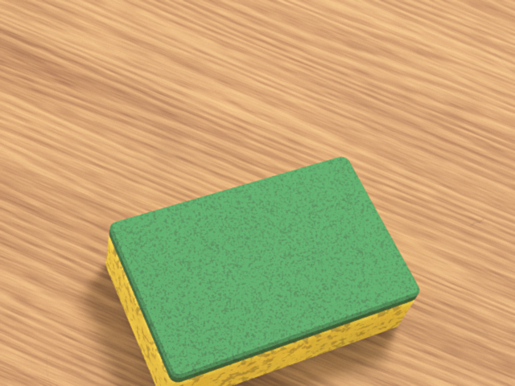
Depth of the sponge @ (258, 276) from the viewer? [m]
About 0.415 metres.
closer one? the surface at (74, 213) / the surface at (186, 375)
Looks like the surface at (186, 375).
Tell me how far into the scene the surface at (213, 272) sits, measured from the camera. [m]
Close to 0.413 metres.
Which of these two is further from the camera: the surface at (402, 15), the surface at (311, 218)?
The surface at (402, 15) lies farther out.
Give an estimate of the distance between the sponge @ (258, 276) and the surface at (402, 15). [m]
Around 0.179 metres.
